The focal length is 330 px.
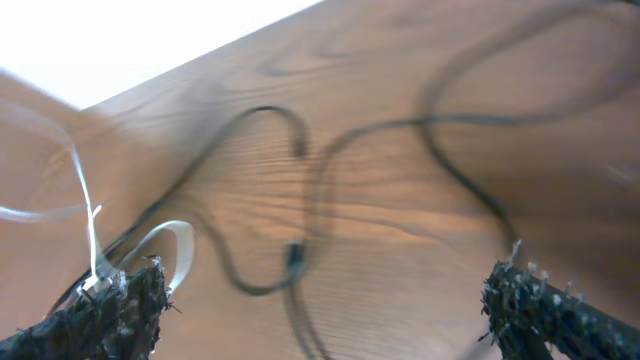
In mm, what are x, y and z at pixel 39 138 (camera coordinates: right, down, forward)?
(-702, -101, 813)

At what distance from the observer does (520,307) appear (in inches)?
3.14

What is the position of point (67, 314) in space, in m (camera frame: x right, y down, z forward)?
(-0.050, 0.027, 0.065)

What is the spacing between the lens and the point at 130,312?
7.8 cm

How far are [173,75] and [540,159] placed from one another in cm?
64.4

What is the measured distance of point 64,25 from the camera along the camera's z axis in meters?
0.608

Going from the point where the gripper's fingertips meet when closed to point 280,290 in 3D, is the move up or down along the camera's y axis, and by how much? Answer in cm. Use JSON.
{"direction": "down", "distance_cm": 6.8}

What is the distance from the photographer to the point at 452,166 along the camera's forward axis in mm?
257

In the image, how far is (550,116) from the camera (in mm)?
231

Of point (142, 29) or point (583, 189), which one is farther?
point (142, 29)

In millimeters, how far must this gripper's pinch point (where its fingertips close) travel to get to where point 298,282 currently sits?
206

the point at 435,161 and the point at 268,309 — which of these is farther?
the point at 268,309

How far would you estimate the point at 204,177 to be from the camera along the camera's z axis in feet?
1.440

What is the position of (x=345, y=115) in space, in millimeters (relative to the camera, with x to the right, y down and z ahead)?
(30, -66, 343)

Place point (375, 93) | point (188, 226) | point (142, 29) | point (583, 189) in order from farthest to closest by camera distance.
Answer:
point (142, 29) > point (188, 226) > point (375, 93) > point (583, 189)

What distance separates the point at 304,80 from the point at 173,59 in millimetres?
381

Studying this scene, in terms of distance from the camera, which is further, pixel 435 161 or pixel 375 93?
pixel 375 93

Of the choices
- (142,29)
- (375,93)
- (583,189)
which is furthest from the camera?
(142,29)

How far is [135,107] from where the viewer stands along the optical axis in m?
0.690

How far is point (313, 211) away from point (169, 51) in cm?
50.3

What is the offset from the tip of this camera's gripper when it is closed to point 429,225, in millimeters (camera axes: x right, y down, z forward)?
(86, 1, 153)

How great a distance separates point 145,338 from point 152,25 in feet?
2.062

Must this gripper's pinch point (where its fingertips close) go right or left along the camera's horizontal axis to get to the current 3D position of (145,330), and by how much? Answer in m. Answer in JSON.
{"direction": "left", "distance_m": 0.045}

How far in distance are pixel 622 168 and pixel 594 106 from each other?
48 mm

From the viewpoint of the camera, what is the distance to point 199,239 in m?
0.393

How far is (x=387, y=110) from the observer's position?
0.315 m

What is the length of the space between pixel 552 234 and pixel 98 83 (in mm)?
927
